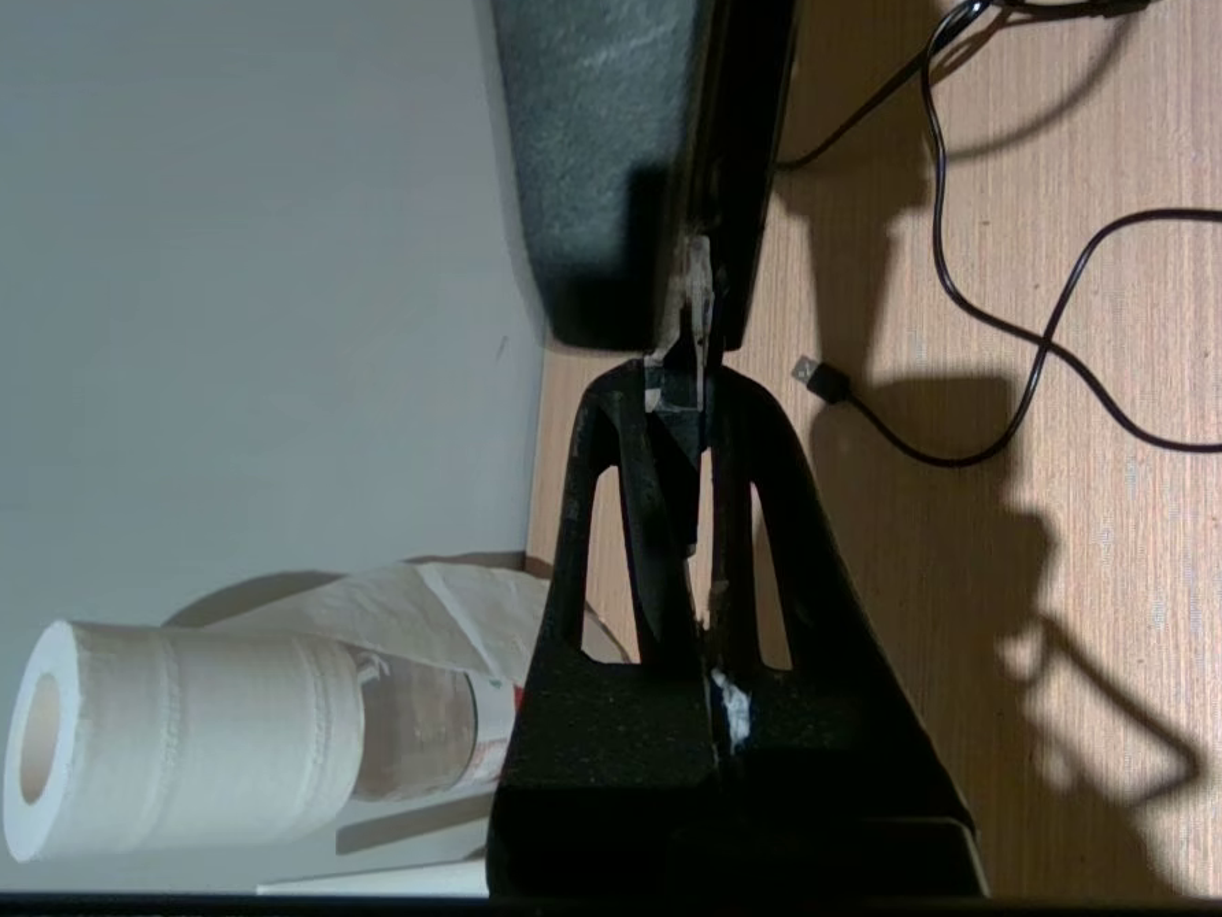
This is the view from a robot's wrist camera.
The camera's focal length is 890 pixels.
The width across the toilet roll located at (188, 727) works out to 7.6 centimeters.
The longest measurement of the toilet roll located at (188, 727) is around 12.4 centimeters.
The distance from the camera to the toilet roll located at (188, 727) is 31.0 centimeters.
